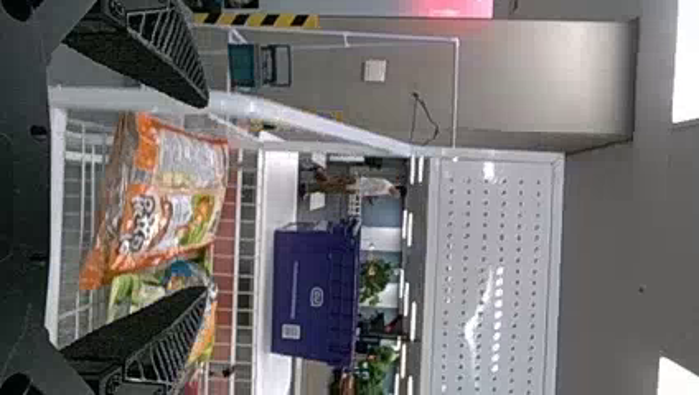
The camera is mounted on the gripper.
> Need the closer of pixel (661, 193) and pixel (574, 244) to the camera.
Pixel (661, 193) sits closer.
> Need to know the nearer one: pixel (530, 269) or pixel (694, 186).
Going with pixel (530, 269).
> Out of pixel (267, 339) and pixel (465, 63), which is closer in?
The nearer one is pixel (267, 339).
